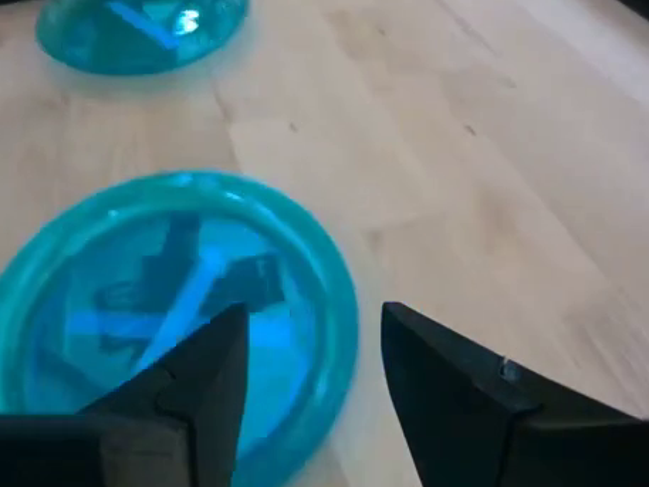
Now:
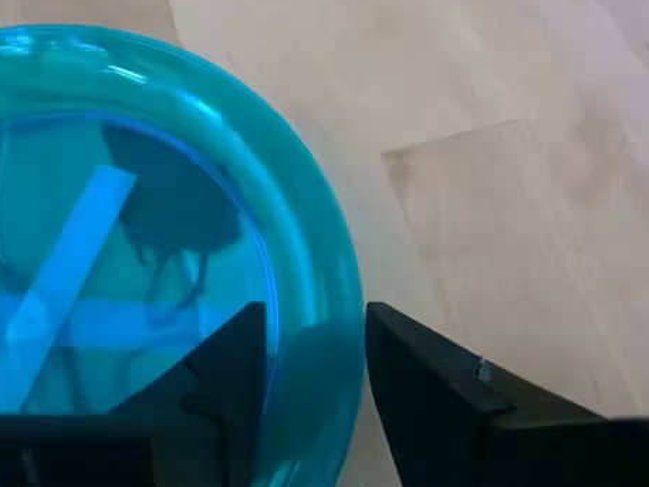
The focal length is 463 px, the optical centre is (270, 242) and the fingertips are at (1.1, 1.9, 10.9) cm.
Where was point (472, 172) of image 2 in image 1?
[417, 238]
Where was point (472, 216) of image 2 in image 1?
[421, 267]
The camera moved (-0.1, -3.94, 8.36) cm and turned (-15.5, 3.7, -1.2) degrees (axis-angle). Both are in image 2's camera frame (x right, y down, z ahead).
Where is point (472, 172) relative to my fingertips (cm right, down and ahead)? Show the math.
Same point in image 1: (417, 238)
Lens distortion: small
Without the rotation = (417, 238) rotated by (15.5, -3.7, 1.2) degrees = (391, 113)
Disparity in x = 391 - 472 = -81 px
Pixels from centre = 391 - 270 = 121 px
Depth = (focal length · move right - pixels from centre · move ahead) / disparity = (463 · (-0.1) - 121 · 8.36) / (-81) = (-46.3 - 1011.56) / (-81) = -1057.86 / (-81) = 13.1 cm
Right of the camera = (x - centre x) · depth / focal length = (472 - 270) · 13.1 / 463 = 5.7 cm
Down from the camera = (y - centre y) · depth / focal length = (172 - 242) · 13.1 / 463 = -2.0 cm
From the fingertips = (right, down, depth) - fingertips = (5.7, -2.0, 13.1) - (1.1, 1.9, 10.9) = (4.6, -3.9, 2.2) cm
Between the fingers? no
